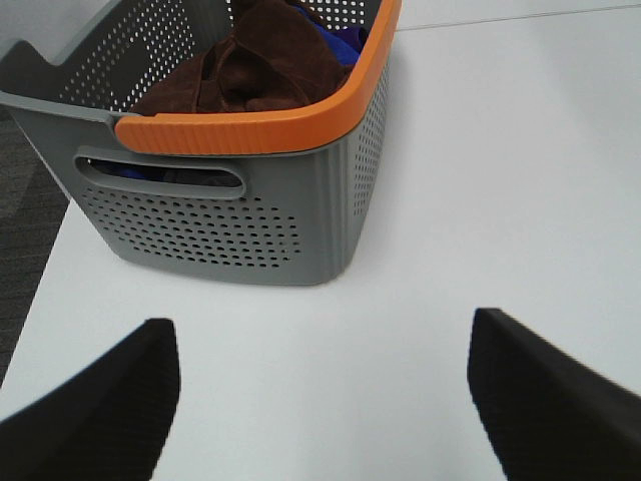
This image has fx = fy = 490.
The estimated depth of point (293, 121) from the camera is 27.3cm.
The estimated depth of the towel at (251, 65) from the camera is 46.1cm.
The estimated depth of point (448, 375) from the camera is 36.7cm.
